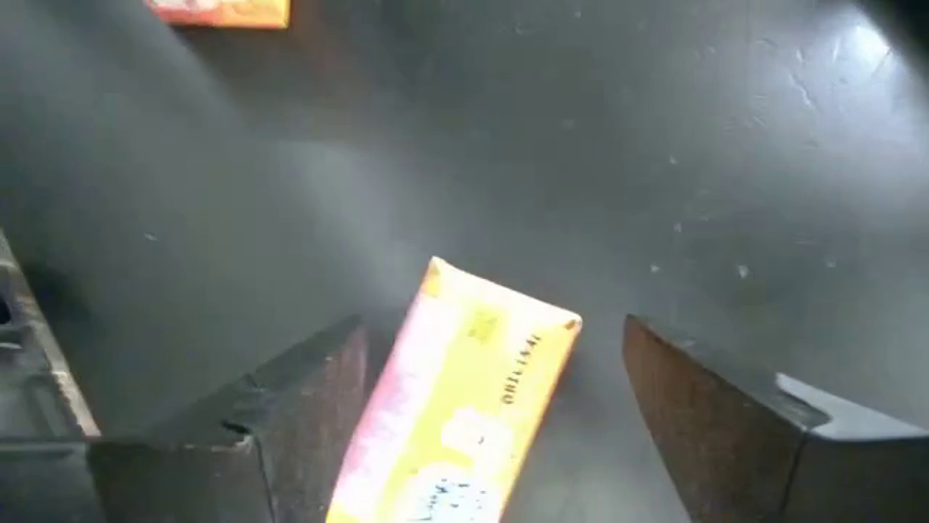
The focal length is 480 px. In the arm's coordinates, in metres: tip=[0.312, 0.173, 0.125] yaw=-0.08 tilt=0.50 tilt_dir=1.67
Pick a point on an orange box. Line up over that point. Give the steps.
Orange box: at (446, 429)
Spot straight below the gripper: (507, 338)
Gap right in the image ≈ -0.014 m
Gap up in the image ≈ -0.020 m
Image right, in the arm's axes = (cos(yaw), sin(yaw)) = (cos(-0.08), sin(-0.08)) = (0.997, -0.080)
Image up, in the arm's axes = (-sin(yaw), cos(yaw)) = (0.080, 0.997)
Move = gap right · image right + gap up · image up = -0.014 · (0.997, -0.080) + (-0.020) · (0.080, 0.997) = (-0.016, -0.019) m
New position = tip + move = (0.312, 0.173) + (-0.016, -0.019) = (0.296, 0.154) m
Length of the move = √((-0.016)² + (-0.019)²) = 0.025 m
Already lined up (within 0.02 m)? 0.025 ≥ 0.02, so no
